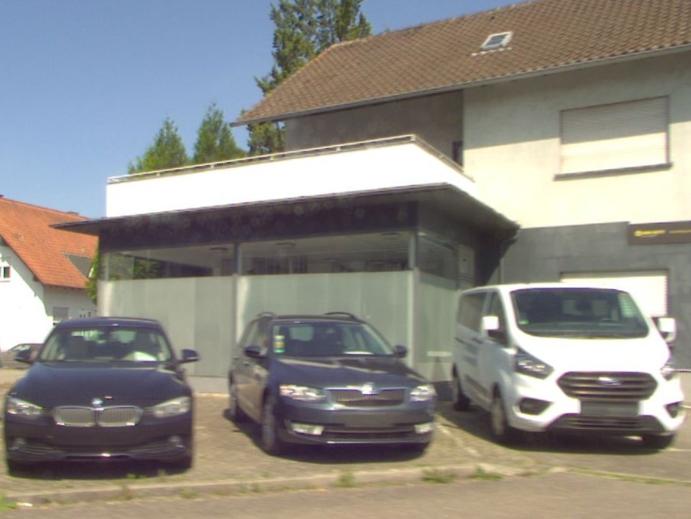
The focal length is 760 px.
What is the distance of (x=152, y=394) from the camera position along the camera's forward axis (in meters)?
6.52

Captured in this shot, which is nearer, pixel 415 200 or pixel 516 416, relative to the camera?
pixel 516 416

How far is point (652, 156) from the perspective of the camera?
641 inches

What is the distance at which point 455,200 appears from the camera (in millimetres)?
13571

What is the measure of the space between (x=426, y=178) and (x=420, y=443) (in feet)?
25.4

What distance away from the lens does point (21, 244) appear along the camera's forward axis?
42714mm

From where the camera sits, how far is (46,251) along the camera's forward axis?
4433 centimetres

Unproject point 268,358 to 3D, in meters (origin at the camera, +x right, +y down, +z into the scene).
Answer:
(-0.89, 1.09, 8.57)

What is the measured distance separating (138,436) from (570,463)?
474cm

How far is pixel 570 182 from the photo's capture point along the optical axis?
16.8 metres

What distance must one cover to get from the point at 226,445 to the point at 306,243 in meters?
9.36

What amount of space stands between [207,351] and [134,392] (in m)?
9.14

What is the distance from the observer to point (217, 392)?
15201mm

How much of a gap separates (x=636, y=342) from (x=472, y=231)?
7.68 metres

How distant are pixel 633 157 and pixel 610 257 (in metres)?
1.96

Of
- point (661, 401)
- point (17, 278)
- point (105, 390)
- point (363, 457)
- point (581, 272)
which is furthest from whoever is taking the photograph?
point (17, 278)

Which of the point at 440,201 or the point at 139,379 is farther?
the point at 440,201

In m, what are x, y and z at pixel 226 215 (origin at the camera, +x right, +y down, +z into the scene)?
(-2.39, -0.85, 14.91)

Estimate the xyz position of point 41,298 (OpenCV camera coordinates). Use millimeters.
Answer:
(-17480, 2103, 41538)

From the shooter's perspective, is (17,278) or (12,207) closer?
(17,278)

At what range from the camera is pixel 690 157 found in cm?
1593

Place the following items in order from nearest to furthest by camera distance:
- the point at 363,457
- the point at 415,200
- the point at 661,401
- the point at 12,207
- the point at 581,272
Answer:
the point at 363,457 < the point at 661,401 < the point at 415,200 < the point at 581,272 < the point at 12,207

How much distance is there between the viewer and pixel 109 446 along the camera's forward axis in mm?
6180
